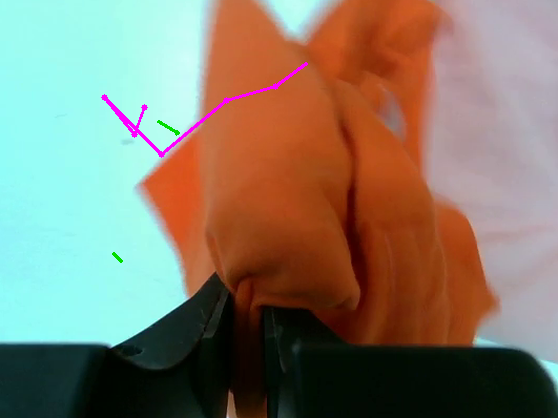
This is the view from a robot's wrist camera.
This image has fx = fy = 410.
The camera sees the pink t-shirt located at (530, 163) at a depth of 25.5 cm.
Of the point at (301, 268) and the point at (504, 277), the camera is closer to the point at (301, 268).
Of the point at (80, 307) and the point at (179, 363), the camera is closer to the point at (179, 363).
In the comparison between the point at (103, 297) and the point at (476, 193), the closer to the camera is the point at (476, 193).
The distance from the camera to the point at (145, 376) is 4.4 cm.
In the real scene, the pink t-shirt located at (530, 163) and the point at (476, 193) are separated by 3.5 cm, point to point.
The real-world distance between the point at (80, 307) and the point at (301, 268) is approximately 27.9 cm.
